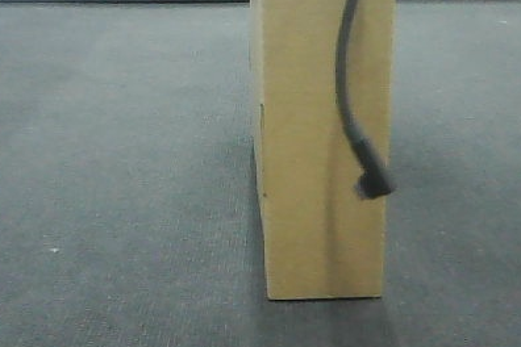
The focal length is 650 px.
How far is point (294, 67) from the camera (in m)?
0.263
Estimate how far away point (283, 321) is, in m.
0.300
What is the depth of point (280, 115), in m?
0.272
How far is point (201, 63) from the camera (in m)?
0.746
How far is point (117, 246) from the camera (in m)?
0.371
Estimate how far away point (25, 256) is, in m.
0.363
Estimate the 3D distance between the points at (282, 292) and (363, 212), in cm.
5.5
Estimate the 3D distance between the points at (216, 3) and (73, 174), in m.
0.655
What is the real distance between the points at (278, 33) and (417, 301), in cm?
14.7
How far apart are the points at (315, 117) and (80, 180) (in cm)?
23.9
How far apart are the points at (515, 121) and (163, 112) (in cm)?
30.8
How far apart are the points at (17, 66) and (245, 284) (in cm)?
53.6
